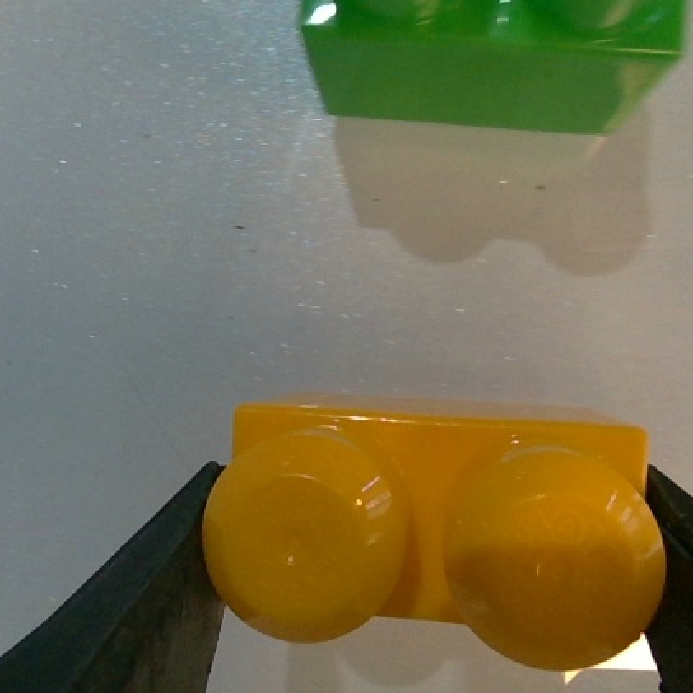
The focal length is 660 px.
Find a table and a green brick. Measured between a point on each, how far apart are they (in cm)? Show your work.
Table: pixel (38, 191), depth ≈ 15.1 cm
Green brick: pixel (499, 68), depth ≈ 11.2 cm
Gap in the image plane ≈ 9.9 cm
Depth gap = 15.1 - 11.2 = 3.9 cm
Total distance = √(gap in the image plane² + depth gap²) = √(9.9² + 3.9²) = 10.6 cm
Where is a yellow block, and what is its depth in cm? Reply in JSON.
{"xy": [438, 437], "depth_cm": 9.2}
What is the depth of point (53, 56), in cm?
15.2
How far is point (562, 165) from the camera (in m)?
0.144
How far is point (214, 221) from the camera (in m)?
0.147
